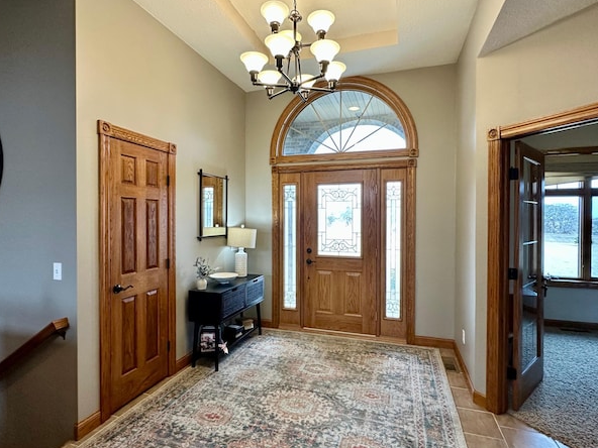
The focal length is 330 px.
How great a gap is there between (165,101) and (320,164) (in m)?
2.00

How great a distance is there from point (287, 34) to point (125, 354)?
2.73 meters

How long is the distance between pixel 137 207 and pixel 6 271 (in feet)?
3.34

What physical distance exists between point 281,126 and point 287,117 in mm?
144

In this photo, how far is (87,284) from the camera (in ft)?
7.77

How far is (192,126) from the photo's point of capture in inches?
139

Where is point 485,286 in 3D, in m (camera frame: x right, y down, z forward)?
(1.49, 0.50, 2.69)

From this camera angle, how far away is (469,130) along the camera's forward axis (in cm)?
302

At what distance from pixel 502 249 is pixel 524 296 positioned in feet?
1.60

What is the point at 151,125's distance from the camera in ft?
9.66

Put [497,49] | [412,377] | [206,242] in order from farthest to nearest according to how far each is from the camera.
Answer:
[206,242] → [412,377] → [497,49]

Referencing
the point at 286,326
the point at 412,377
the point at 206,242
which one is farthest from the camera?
the point at 286,326

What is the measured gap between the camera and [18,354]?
2336 mm

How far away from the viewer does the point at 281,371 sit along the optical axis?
327 centimetres

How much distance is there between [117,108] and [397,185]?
305 centimetres

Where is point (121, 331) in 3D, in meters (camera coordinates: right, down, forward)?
(-1.41, 0.86, 2.67)

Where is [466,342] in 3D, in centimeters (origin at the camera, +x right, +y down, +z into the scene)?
(158, 112, 318)

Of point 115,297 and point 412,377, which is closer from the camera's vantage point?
point 115,297

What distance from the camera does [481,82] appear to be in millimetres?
2663

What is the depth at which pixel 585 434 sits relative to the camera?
2338 millimetres

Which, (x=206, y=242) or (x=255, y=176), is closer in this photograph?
(x=206, y=242)

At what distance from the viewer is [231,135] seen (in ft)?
14.1

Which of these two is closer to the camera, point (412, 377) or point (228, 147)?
point (412, 377)
